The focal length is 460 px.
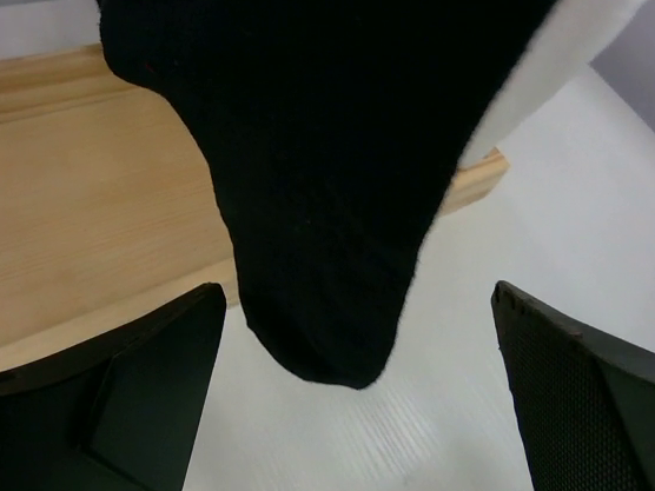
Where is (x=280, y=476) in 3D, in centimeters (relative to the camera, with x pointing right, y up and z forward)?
(-3.0, -14.9, 30.1)

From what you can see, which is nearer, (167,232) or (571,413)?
(571,413)

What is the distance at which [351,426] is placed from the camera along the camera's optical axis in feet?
1.055

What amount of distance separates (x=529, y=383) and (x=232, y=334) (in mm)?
253

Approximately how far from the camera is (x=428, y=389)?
0.343 meters

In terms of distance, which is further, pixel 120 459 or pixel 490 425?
pixel 490 425

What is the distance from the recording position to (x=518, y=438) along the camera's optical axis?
336 millimetres

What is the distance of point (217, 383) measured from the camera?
12.62 inches

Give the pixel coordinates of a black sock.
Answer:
(321, 164)

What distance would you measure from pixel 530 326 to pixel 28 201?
1.212ft

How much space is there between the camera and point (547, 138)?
0.492 m

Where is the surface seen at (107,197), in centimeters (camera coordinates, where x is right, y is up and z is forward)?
(-17.2, 3.8, 36.7)

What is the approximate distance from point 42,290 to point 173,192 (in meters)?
0.116

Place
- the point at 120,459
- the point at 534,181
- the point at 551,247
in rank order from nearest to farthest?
1. the point at 120,459
2. the point at 551,247
3. the point at 534,181

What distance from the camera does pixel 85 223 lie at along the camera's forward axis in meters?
0.354

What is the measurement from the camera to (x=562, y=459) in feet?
0.318

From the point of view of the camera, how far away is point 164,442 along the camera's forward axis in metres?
0.110

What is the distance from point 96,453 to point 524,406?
0.100 metres
